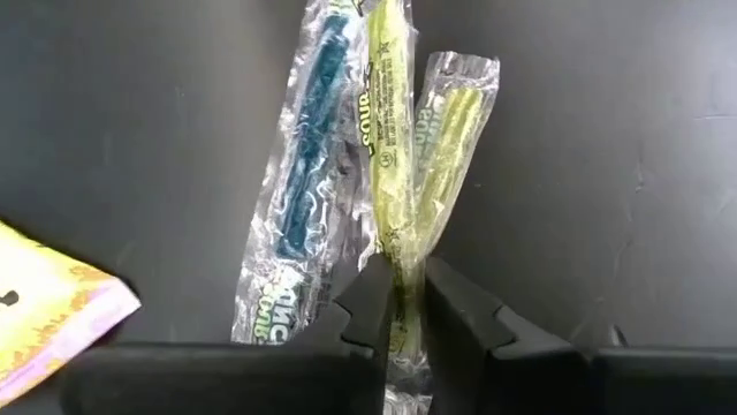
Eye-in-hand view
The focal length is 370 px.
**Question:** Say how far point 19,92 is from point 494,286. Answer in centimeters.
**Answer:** 17.6cm or so.

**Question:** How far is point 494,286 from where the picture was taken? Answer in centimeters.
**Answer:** Estimated at 11.0cm.

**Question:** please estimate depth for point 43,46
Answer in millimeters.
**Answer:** Its depth is about 136mm.

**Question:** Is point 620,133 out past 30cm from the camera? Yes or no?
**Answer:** no

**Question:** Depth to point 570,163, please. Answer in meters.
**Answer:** 0.117m.

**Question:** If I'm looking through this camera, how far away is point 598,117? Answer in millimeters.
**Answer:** It's 120mm away.

